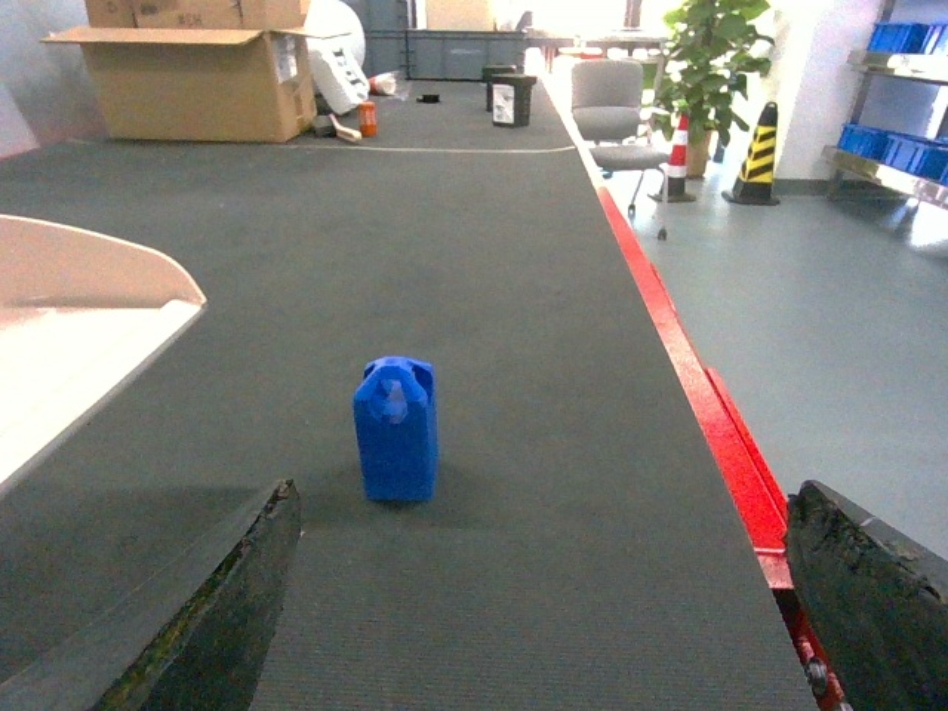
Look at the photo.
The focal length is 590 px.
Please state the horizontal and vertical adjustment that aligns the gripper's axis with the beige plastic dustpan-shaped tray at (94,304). 9.6 in to the left and 2.8 in down
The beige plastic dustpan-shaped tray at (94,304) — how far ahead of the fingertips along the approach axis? 9.5 in
